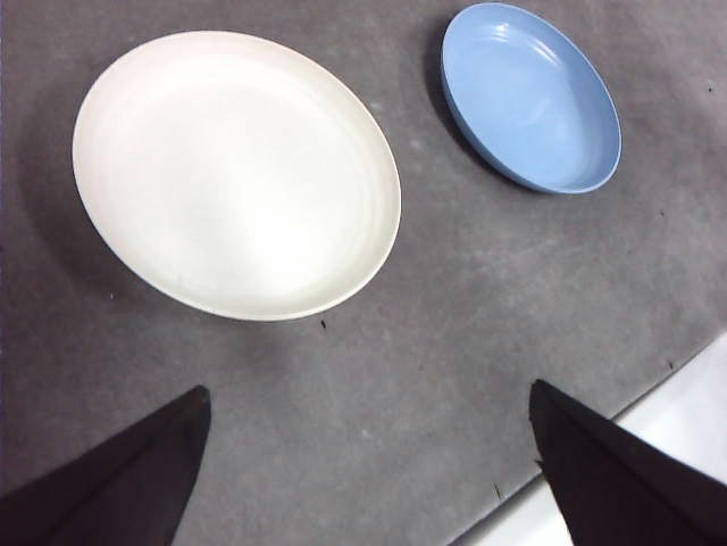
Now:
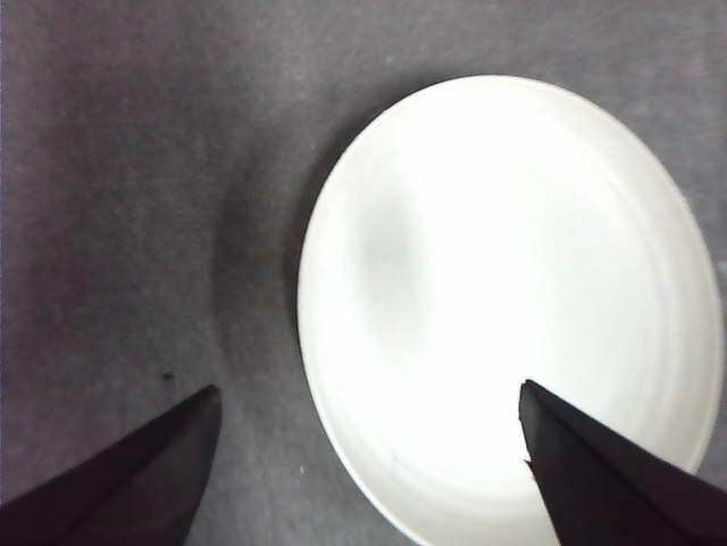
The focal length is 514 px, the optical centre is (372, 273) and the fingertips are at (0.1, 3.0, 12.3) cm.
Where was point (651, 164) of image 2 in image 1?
[336, 82]
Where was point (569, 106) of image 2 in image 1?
[269, 50]
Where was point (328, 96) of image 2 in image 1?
[88, 66]
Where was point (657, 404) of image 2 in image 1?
[372, 227]
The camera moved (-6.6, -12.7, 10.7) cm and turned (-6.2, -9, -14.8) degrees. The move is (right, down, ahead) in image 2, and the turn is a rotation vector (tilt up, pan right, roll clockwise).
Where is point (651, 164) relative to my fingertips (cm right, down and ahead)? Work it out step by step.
Same point in image 1: (336, 82)
Lens distortion: small
Without the rotation = (336, 82) rotated by (6.2, 9, 14.8) degrees = (477, 22)
Disparity in x = 477 - 651 = -174 px
Pixels from centre = 477 - 372 = 105 px
Depth = (focal length · move right - pixels from centre · move ahead) / disparity = (514 · (-6.6) - 105 · 10.7) / (-174) = (-3392.4 - 1123.5) / (-174) = -4515.9 / (-174) = 26.0 cm
Right of the camera ≈ 14.0 cm
Down from the camera ≈ -5.5 cm
Offset = (right, down, depth) - fingertips = (14.0, -5.5, 26.0) - (0.1, 3.0, 12.3) = (13.9, -8.5, 13.7) cm
Between the fingers? no
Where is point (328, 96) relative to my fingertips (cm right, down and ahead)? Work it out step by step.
Same point in image 1: (88, 66)
Lens distortion: small
Without the rotation = (88, 66) rotated by (6.2, 9, 14.8) degrees = (239, -42)
Disparity in y = -42 - 96 = -138 px
Pixels from centre = -42 - 273 = -315 px
Depth = (focal length · move down - pixels from centre · move ahead) / disparity = (514 · (-12.7) - (-315) · 10.7) / (-138) = (-6527.8 - (-3370.5)) / (-138) = -3157.3 / (-138) = 22.9 cm
Right of the camera = (x - centre x) · depth / focal length = (328 - 372) · 22.9 / 514 = -2.0 cm
Down from the camera = (y - centre y) · depth / focal length = (96 - 273) · 22.9 / 514 = -7.9 cm
Offset = (right, down, depth) - fingertips = (-2.0, -7.9, 22.9) - (0.1, 3.0, 12.3) = (-2.1, -10.9, 10.6) cm
Between the fingers? no
